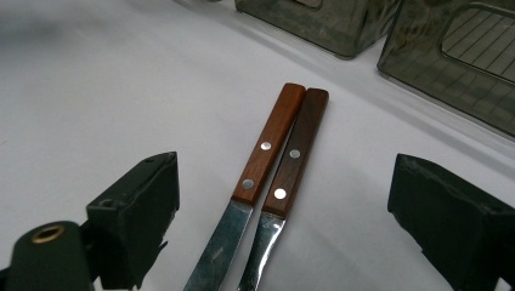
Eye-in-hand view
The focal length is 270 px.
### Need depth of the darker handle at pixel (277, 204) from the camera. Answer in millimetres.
Depth: 129 millimetres.

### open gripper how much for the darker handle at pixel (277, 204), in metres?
0.013 metres

